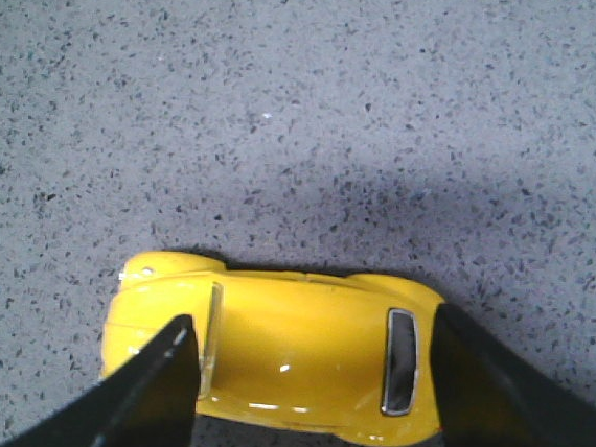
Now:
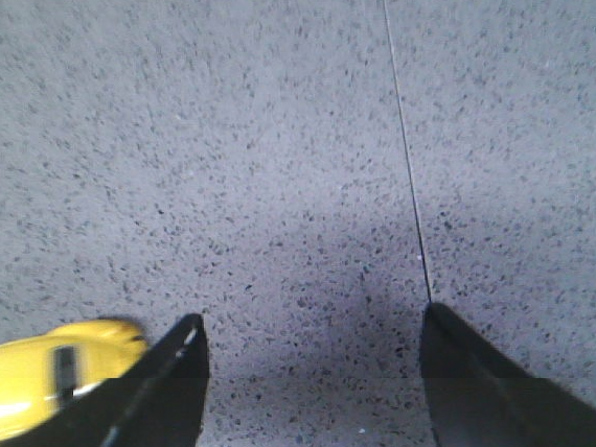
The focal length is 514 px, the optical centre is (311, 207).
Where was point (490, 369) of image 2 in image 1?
on the gripper
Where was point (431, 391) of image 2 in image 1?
on the gripper
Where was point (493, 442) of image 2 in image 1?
on the gripper
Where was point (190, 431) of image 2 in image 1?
on the gripper
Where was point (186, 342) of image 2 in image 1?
on the gripper
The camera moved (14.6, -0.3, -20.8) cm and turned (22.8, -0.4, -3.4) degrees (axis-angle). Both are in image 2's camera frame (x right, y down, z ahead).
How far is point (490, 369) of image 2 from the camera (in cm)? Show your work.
In image 1: it moves with the camera, so can't triangulate
Depth ≈ 8.5 cm
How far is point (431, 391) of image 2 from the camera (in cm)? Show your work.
In image 1: it moves with the camera, so can't triangulate
Depth ≈ 10.9 cm
